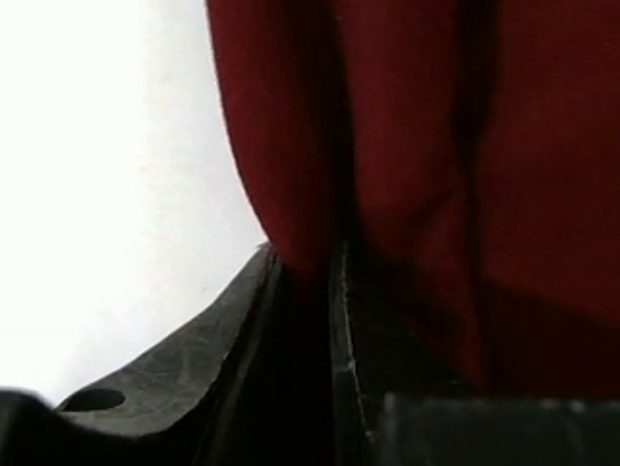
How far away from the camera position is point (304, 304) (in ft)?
0.439

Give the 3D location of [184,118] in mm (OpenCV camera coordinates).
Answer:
(-32, -29, 192)

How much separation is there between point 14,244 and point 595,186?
0.724ft

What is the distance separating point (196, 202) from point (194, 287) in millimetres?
23

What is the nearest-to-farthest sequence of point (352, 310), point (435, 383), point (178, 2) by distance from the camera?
point (435, 383) < point (352, 310) < point (178, 2)

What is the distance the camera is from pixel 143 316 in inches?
8.77

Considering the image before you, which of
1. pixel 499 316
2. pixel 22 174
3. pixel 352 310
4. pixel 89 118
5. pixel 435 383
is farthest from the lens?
pixel 22 174

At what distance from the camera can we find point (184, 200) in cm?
19.9

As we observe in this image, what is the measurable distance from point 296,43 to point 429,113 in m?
0.027

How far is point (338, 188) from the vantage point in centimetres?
13.5

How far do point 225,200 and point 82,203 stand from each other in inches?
2.77

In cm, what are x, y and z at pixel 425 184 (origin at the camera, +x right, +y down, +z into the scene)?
(1.9, -0.8, 12.4)

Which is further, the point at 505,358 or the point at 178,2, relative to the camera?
the point at 178,2

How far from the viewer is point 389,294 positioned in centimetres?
13.5

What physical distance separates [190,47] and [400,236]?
0.280 ft

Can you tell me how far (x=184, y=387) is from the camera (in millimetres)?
82

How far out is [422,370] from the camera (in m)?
0.087

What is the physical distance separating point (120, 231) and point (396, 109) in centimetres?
12.5

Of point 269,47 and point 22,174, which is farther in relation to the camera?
point 22,174

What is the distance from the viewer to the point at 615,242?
4.45 inches

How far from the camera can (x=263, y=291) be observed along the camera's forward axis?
11.9cm

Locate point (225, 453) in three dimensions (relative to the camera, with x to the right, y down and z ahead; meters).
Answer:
(-0.008, 0.022, 0.078)

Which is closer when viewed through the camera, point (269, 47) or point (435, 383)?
point (435, 383)
